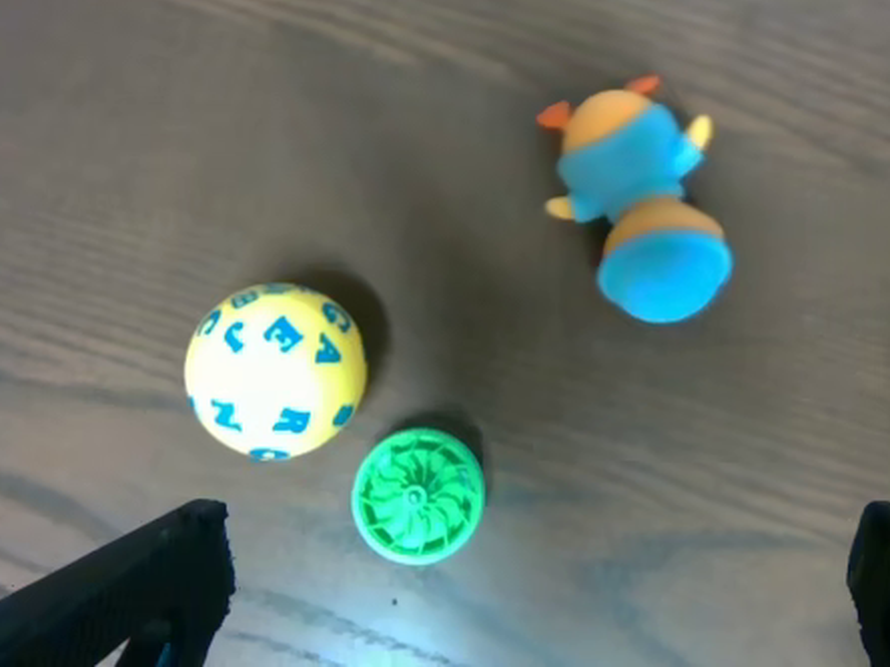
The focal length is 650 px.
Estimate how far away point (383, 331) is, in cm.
29.1
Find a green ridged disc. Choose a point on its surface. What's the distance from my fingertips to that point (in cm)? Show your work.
Where the fingertips would meet: pixel (526, 537), depth ≈ 9.5 cm
Green ridged disc: pixel (419, 491), depth ≈ 25.0 cm
Forward = object depth − fingertip depth = 25.0 − 9.5 = 15.5 cm
Right of the fingertips ≈ -4.2 cm
Down from the fingertips ≈ 3.7 cm
Straight-line distance = √(forward² + right² + down²) = √(15.5² + (-4.2)² + 3.7²) = 16.5 cm
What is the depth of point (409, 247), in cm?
30.1
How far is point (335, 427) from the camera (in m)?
0.244
